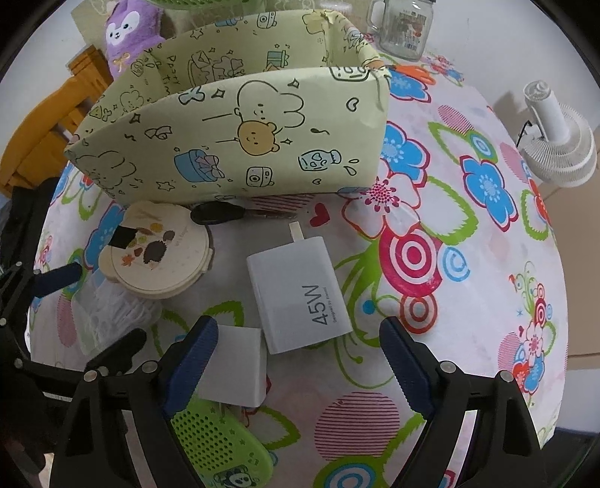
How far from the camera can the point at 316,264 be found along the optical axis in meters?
0.12

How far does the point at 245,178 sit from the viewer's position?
0.432ft

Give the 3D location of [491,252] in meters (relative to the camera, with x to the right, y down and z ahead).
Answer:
(0.161, -0.003, 0.143)

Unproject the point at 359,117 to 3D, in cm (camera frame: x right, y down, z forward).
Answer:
(2.8, -6.4, 8.9)

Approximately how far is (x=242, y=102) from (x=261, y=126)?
0.02 m

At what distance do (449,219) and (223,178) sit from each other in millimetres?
167

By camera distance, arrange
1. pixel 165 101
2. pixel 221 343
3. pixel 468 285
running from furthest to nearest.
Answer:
pixel 468 285 → pixel 221 343 → pixel 165 101

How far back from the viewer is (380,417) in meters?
0.12

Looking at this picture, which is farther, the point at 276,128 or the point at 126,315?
the point at 126,315

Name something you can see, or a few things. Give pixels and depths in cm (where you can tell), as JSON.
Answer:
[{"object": "glass mug jar", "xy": [403, 27]}, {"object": "pale green cartoon-print box", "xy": [233, 149], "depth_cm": 10.6}, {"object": "flowery bench", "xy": [468, 233], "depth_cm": 14.9}, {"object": "small white desk fan", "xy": [558, 146]}]

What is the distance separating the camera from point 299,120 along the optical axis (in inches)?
3.60

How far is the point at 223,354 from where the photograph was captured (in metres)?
0.11

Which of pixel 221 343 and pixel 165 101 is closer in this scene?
pixel 165 101

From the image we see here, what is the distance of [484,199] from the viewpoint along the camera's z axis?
15.8 cm

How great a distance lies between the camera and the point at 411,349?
81mm

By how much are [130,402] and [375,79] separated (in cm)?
14.8

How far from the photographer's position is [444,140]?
0.18 metres

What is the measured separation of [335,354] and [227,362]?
64 mm
